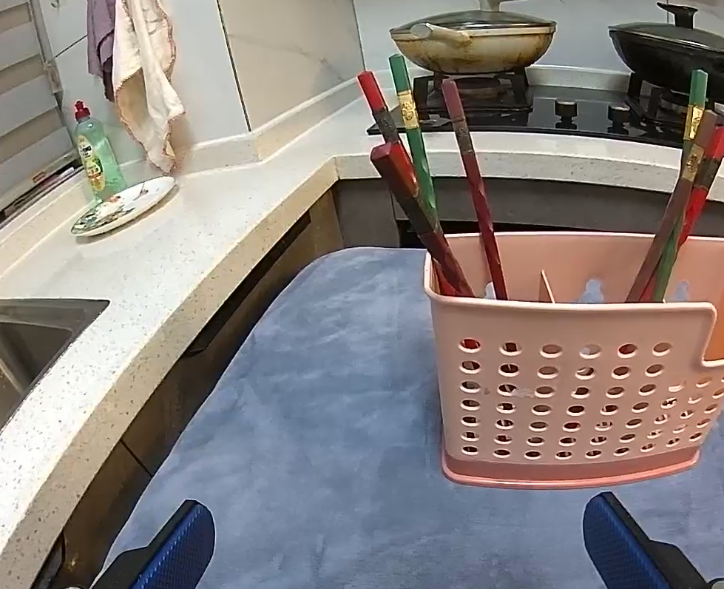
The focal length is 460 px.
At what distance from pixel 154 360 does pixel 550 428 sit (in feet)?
1.08

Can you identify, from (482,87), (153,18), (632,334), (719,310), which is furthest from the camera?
(482,87)

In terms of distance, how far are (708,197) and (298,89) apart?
754 millimetres

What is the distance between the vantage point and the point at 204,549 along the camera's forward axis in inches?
3.69

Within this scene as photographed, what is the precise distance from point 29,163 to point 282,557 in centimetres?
93.6

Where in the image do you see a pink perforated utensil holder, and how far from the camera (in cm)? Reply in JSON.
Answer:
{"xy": [586, 388], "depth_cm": 20.2}

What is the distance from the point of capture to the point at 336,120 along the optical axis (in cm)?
90.6

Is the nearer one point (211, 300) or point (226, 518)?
point (226, 518)

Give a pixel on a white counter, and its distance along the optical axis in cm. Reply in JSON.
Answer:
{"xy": [113, 328], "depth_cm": 40.3}

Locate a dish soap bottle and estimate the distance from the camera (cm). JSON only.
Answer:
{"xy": [94, 151], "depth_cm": 77.8}

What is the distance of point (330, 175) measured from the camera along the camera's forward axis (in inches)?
27.13

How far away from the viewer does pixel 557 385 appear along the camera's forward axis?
0.672ft

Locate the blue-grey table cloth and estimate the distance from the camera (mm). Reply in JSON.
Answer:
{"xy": [363, 448], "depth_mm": 307}

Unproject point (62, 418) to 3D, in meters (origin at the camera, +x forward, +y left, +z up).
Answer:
(0.307, 0.251, -0.091)

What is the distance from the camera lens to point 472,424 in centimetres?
24.0

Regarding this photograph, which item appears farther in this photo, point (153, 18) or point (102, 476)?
point (153, 18)

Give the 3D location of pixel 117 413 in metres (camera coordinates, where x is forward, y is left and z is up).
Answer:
(0.333, 0.207, -0.091)

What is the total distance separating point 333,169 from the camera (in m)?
0.70

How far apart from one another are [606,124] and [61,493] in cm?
87.8

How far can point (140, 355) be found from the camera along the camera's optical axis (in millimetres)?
360

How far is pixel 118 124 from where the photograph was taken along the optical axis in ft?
2.57
